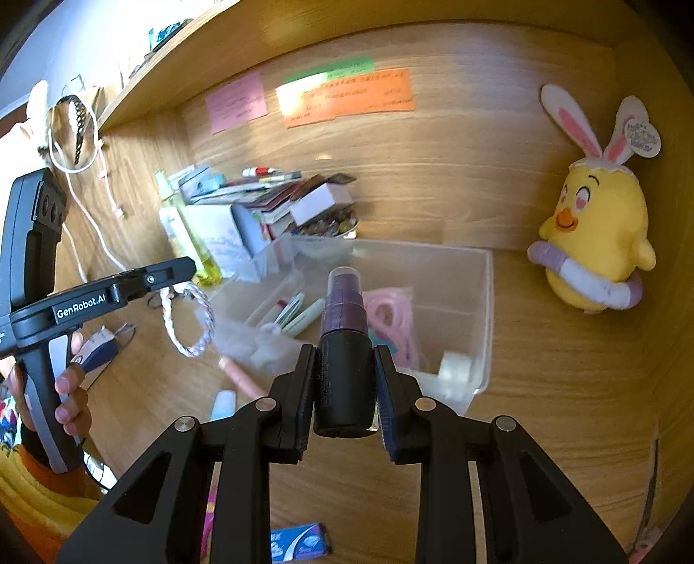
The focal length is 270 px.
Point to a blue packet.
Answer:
(299, 545)

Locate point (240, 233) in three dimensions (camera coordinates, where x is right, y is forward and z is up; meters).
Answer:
(-0.144, 0.355, 0.077)

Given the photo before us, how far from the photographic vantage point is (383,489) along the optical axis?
151 millimetres

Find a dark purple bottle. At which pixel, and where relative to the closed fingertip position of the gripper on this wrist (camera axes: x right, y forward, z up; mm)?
[345,330], offset (0, -14, 18)

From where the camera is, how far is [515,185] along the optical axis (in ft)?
0.976

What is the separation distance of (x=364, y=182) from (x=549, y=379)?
36.3 centimetres

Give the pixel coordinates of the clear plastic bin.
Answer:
[477, 313]

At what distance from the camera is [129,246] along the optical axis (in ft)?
1.252

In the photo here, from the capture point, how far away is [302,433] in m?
0.069

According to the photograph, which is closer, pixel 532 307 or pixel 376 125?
pixel 532 307

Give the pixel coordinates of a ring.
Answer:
(190, 321)

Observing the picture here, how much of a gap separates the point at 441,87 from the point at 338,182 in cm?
20.8

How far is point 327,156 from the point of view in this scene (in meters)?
0.390

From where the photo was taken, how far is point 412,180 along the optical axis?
36.2 centimetres

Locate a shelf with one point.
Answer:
(174, 61)

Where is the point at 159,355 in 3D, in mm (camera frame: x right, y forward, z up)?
(-257, 306, -94)

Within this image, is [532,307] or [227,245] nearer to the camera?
[532,307]

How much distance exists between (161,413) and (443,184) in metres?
0.469

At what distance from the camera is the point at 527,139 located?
0.825ft

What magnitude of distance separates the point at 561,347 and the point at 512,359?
0.064 meters

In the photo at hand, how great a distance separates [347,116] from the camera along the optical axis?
0.338 meters

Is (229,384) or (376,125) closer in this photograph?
(229,384)
